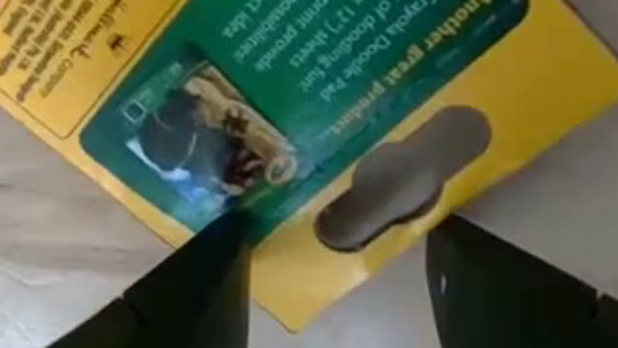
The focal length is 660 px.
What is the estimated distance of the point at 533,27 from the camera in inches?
3.36

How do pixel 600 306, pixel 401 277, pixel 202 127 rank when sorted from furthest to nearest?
pixel 401 277 > pixel 202 127 > pixel 600 306

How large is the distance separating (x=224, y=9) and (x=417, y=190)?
0.125ft

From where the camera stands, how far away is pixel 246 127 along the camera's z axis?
0.315 feet

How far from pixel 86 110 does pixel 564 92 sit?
0.069 m

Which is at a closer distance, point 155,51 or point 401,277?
point 155,51

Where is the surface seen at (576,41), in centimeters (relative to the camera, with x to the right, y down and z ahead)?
(3.5, -1.7, 8.6)

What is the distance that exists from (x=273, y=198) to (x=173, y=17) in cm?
3.1

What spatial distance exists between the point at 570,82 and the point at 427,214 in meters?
0.027

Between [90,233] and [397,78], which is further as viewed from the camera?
[90,233]

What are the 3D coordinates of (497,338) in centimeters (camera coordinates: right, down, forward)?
(2.3, 2.0, 8.4)

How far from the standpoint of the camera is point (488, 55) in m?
0.088

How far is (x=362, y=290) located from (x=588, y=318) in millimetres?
54

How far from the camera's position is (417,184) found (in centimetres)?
9.8

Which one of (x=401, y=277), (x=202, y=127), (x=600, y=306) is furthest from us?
(x=401, y=277)

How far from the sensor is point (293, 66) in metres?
0.091

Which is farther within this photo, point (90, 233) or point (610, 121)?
point (90, 233)

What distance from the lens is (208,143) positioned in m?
0.098

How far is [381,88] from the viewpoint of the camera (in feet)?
0.299

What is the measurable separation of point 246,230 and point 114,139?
0.081 ft

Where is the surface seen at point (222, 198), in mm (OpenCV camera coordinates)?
(-13, 4, 102)

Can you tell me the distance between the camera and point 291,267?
106 mm

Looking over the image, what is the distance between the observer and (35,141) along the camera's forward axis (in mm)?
118
